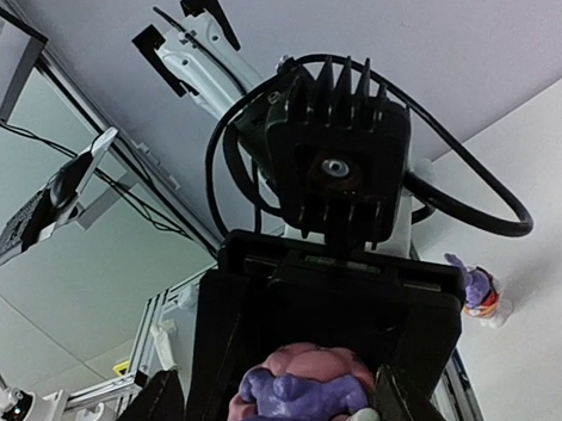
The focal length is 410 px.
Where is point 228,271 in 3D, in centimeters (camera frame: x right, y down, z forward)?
(-2.1, 2.4, 16.0)

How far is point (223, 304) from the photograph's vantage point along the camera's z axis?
0.462 feet

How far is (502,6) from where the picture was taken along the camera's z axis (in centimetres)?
54.6

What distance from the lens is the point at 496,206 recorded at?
510 millimetres

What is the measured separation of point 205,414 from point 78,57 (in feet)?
2.083

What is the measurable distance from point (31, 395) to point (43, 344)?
852 mm

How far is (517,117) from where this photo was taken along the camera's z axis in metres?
0.601

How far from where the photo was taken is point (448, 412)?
352mm

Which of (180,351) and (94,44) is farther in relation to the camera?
(180,351)

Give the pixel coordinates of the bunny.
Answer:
[301,396]

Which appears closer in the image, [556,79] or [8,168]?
[556,79]

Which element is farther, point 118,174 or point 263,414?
point 118,174

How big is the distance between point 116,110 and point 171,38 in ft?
1.113

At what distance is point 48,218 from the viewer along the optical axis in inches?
20.77

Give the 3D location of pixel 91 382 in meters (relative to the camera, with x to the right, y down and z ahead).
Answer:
(-0.838, 0.776, 1.591)

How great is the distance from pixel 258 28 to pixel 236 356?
54.1cm

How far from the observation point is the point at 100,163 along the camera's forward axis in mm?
688

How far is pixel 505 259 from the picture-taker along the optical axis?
445 mm
